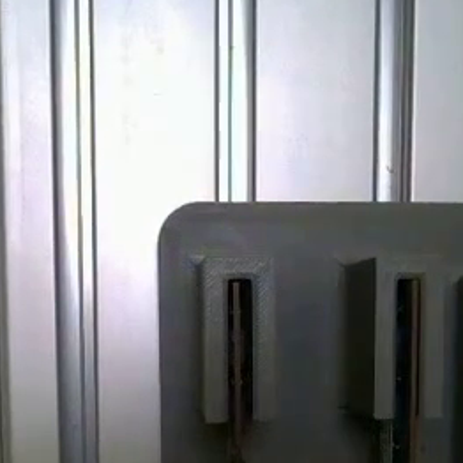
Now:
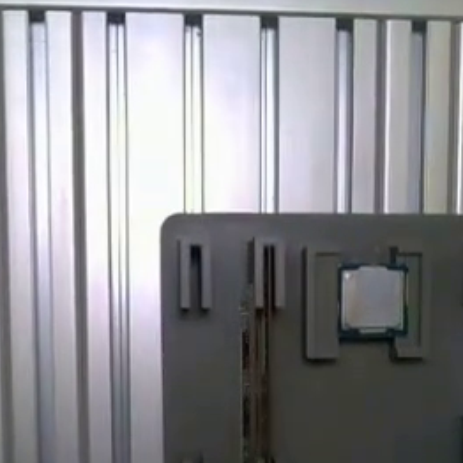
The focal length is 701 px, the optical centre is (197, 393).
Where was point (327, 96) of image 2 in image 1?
out of view
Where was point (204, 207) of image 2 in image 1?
[252, 191]
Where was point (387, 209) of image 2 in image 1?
out of view
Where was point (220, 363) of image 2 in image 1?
out of view
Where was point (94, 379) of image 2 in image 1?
out of view
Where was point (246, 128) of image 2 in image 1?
[342, 23]
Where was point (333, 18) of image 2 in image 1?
out of view
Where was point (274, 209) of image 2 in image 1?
[399, 195]
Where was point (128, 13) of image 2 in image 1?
out of view
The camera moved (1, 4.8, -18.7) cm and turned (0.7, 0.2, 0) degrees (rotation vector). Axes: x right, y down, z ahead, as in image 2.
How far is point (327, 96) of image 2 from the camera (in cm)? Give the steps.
Match in image 1: out of view, so can't triangulate
Depth ≈ 35.8 cm
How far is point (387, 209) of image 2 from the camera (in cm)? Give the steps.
Match in image 1: out of view, so can't triangulate
Depth ≈ 36.5 cm
